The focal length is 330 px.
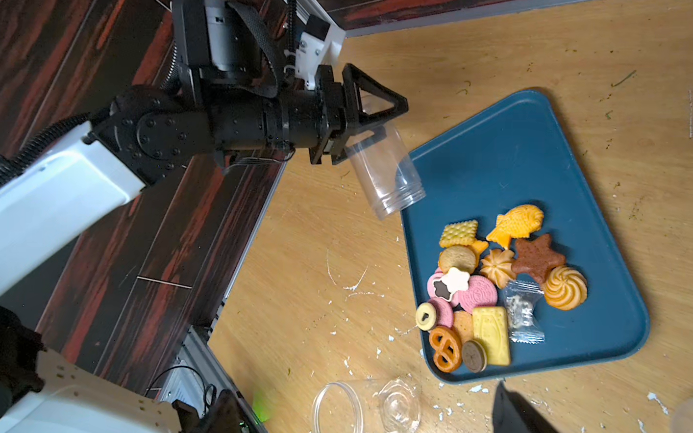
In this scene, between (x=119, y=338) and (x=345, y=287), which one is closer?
(x=345, y=287)

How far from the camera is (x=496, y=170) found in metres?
0.416

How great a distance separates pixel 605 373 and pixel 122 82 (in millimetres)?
784

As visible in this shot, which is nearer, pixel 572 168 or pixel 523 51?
pixel 572 168

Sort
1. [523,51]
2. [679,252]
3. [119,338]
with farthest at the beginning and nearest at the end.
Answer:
[119,338], [523,51], [679,252]

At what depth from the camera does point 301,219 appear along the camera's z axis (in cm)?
64.2

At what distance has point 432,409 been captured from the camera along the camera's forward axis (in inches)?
14.84

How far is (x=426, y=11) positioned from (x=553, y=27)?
0.805ft

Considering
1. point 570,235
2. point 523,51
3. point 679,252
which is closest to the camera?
point 679,252

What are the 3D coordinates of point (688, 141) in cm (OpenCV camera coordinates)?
(32.8, -6.7, 30.1)

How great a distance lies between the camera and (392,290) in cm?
46.1

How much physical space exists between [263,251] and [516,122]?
50.9 cm

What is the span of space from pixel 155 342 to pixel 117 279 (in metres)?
0.163

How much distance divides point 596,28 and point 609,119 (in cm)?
12.4

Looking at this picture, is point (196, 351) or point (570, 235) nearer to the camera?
point (570, 235)

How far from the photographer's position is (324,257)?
1.868 feet

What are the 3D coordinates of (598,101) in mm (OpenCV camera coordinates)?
(288, -122, 365)

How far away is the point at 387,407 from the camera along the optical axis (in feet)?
1.318

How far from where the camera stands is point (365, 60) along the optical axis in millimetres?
675

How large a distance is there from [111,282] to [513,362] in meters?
0.705

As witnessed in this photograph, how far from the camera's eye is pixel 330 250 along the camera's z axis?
1.848 feet

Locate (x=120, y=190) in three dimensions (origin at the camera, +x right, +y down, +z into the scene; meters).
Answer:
(-0.189, -0.020, 0.287)

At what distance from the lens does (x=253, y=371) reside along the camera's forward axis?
59.5 cm
